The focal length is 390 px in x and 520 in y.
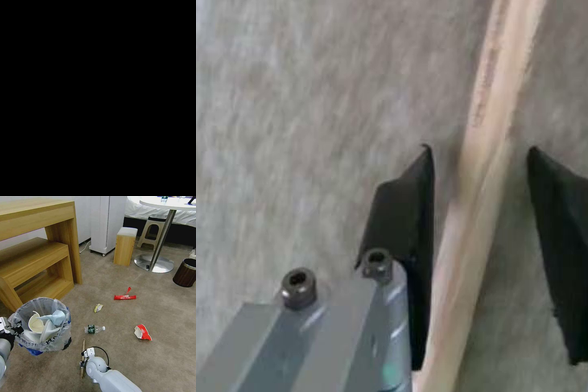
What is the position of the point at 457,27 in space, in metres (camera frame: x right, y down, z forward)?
(0.022, -0.042, 0.128)

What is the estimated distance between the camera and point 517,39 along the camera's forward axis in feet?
0.385

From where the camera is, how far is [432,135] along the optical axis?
132 millimetres

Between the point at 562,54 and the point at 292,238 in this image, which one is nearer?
the point at 562,54

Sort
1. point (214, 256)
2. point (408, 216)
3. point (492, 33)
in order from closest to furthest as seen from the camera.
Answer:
point (408, 216) → point (492, 33) → point (214, 256)

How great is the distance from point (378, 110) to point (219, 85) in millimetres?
64

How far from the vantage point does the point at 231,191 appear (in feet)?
0.516

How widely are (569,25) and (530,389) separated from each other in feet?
0.290

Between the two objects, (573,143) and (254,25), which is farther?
(254,25)

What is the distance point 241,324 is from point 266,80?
0.089 m

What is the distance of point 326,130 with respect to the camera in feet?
0.472

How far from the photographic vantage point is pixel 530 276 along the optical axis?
0.122 metres

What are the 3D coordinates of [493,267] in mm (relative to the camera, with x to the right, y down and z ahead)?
(33, 18, 125)

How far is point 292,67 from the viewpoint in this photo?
147mm

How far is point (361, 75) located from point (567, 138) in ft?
0.234

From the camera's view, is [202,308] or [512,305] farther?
[202,308]

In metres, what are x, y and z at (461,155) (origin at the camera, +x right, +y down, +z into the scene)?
(0.023, -0.010, 0.126)

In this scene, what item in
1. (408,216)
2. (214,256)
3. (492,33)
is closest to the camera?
(408,216)

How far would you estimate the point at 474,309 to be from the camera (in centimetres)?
12.7

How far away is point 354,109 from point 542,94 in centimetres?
6.4

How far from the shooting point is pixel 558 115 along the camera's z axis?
0.117 metres

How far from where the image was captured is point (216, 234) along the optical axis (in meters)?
0.160

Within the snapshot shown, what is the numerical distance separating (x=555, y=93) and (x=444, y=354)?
72 millimetres
